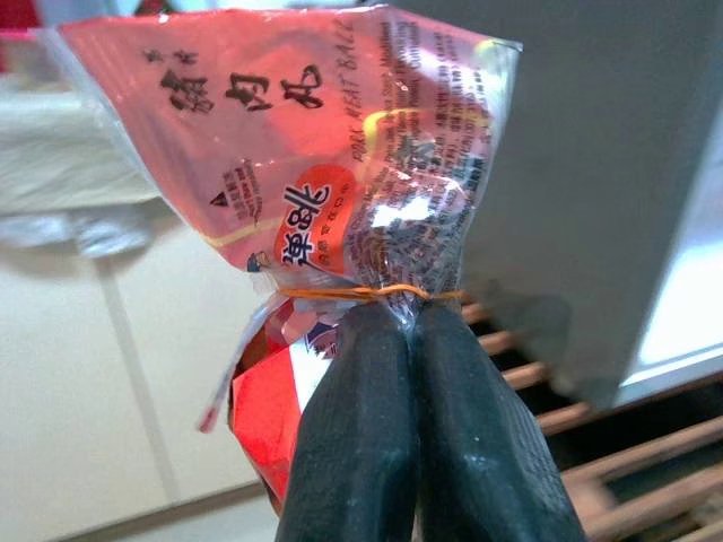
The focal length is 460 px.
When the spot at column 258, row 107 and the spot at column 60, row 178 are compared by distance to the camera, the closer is the spot at column 258, row 107.
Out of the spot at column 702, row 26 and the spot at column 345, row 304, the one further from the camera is the spot at column 702, row 26.
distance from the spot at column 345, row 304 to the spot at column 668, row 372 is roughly 28.4 centimetres
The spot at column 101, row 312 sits 62.3 centimetres from the camera.
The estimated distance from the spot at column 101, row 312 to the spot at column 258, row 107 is 63.5 centimetres.
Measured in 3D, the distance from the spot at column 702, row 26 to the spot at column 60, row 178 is 57.5 centimetres.
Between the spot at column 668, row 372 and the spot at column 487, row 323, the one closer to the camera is the spot at column 668, row 372.
